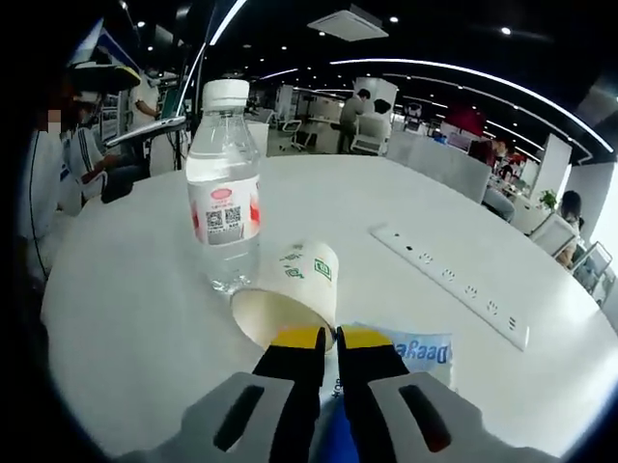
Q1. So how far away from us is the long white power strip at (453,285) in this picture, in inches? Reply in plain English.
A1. The range from the camera to the long white power strip at (453,285) is 9.3 in.

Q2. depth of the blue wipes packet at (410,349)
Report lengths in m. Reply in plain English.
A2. The camera is separated from the blue wipes packet at (410,349) by 0.133 m.

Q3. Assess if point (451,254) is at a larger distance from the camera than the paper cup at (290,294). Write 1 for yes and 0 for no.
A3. 1

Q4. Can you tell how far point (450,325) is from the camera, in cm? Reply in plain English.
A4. From the lens, point (450,325) is about 18.1 cm away.

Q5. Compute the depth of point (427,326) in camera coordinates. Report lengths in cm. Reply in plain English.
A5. In this image, the depth of point (427,326) is roughly 17.8 cm.

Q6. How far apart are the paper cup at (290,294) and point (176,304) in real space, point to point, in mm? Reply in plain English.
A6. A string stretched from the paper cup at (290,294) to point (176,304) would measure 138 mm.

